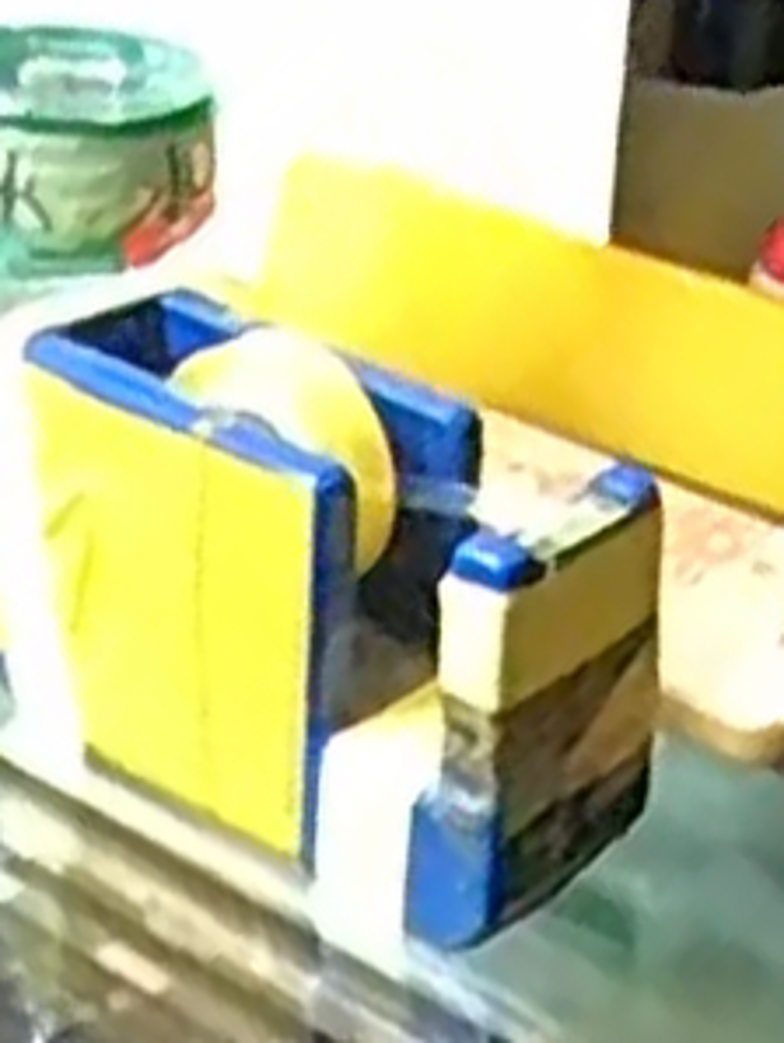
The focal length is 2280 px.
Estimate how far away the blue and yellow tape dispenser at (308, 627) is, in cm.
41.3
